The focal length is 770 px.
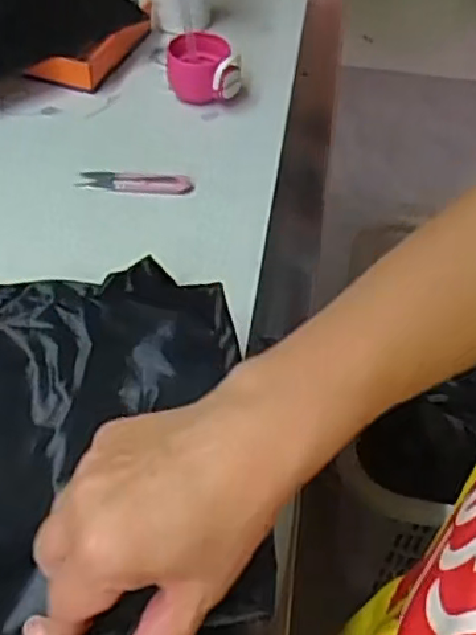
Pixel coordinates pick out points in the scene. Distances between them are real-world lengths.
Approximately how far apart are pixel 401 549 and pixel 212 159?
70.0 centimetres

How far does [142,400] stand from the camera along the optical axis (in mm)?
463

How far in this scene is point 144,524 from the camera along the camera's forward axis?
285 millimetres

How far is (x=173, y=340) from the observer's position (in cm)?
48.6

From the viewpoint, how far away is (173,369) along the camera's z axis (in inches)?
18.61

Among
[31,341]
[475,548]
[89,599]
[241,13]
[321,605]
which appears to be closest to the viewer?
[475,548]

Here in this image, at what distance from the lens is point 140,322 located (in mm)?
493

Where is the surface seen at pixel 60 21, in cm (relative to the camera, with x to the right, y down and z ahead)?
(-21.1, -35.1, 90.3)

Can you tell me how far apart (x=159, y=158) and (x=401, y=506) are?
55.5 centimetres

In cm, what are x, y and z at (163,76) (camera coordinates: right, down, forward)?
(-7.9, -25.4, 80.3)

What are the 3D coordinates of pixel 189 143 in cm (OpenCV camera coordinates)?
(-4.8, -17.2, 75.8)

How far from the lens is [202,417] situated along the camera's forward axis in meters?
0.30

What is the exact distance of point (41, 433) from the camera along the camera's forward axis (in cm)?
45.8

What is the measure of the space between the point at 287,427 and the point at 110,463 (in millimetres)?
70

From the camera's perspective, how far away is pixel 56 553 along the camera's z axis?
0.31 meters

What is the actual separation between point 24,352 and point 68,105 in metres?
0.40

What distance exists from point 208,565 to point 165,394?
18.3cm

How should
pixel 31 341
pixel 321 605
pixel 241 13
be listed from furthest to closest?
1. pixel 321 605
2. pixel 241 13
3. pixel 31 341

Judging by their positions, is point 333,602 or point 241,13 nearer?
point 241,13

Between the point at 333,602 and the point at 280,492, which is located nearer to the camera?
the point at 280,492

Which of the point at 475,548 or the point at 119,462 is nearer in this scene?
the point at 475,548

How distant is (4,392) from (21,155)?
31.3cm

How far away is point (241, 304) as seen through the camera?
0.66 metres
